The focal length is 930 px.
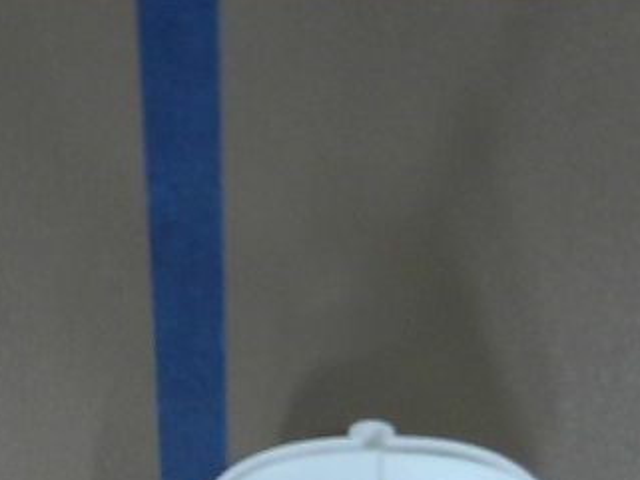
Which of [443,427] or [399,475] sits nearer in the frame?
[399,475]

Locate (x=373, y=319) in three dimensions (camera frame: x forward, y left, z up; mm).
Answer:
(129, -8, -11)

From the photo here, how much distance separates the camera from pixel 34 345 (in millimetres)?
128

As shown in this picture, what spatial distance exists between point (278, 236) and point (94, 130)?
0.03 metres

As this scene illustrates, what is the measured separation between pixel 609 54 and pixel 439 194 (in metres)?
0.03

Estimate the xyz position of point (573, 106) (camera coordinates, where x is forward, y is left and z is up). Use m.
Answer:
(0.121, -0.032, 0.017)

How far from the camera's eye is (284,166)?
0.12m

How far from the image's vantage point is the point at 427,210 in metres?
0.12

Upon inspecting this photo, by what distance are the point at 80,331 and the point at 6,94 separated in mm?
33

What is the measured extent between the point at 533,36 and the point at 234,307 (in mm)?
52

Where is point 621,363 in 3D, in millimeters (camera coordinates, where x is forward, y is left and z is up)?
(132, -43, -18)

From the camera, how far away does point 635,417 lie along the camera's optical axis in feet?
0.44

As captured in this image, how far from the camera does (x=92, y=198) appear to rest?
0.403ft

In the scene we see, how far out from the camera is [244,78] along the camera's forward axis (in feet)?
0.39

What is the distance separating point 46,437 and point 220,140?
0.166 ft

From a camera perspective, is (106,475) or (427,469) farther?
(106,475)

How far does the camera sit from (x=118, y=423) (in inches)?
5.19

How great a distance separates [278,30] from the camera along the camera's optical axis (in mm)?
118

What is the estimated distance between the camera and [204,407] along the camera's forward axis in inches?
5.20

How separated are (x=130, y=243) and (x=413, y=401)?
0.151 feet

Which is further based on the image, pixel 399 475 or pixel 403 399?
pixel 403 399
